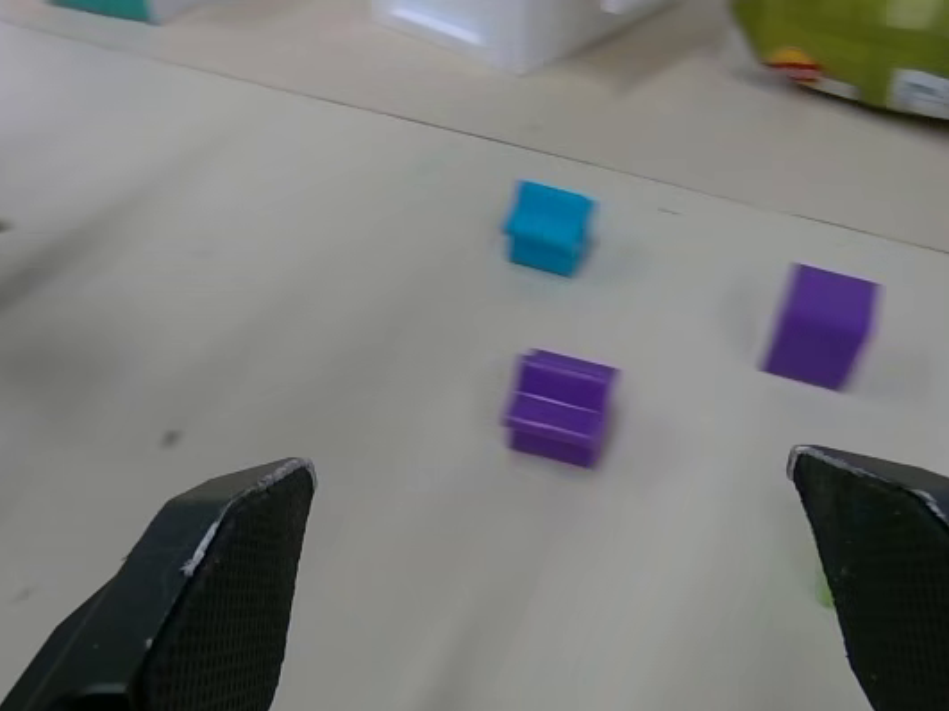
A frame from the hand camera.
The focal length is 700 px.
**How much is the width of the blue cube located at (x=547, y=227) in centimeters?**
3.3

**How wide is the purple cube located at (x=830, y=308) from the gripper's point of view in centimeters?**
2.7

**The blue cube located at (x=547, y=227) — depth in centimeters?**
27.7

